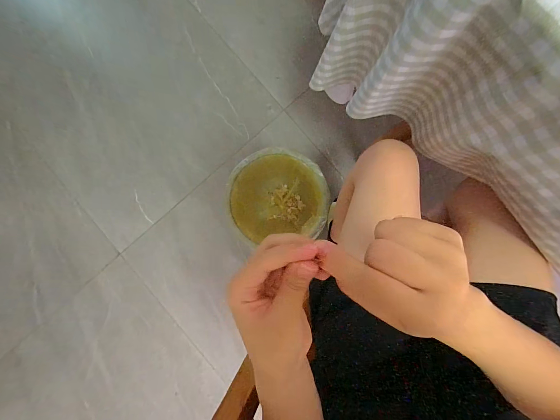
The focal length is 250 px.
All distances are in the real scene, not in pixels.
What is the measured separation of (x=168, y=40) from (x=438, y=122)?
1025mm

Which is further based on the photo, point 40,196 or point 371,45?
point 40,196

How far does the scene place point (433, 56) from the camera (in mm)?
287

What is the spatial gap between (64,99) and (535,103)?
1384 millimetres

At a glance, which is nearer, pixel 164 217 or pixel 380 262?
pixel 380 262

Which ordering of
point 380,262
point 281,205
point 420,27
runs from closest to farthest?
1. point 380,262
2. point 420,27
3. point 281,205

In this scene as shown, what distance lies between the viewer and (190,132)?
0.970 metres

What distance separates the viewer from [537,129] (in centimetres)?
23.9

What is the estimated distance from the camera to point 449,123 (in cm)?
33.7

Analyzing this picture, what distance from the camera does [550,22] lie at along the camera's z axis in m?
0.185

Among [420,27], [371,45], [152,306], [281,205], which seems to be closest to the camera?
[420,27]

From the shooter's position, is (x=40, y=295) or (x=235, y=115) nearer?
(x=235, y=115)

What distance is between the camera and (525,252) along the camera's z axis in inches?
15.44

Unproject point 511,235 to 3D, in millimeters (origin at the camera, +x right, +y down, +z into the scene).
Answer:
(370, 40, 405)

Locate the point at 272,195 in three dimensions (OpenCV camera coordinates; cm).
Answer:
(-2.5, -5.1, 89.3)

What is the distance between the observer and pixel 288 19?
2.804 feet

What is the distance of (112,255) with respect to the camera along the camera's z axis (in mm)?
981

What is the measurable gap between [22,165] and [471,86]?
145.9 centimetres

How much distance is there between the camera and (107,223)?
3.254ft

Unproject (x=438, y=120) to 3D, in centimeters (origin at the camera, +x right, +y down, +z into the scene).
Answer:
(22.6, -12.8, 36.2)

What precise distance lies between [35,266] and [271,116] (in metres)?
1.146

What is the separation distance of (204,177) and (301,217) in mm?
402

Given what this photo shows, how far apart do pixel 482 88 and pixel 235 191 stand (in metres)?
0.524
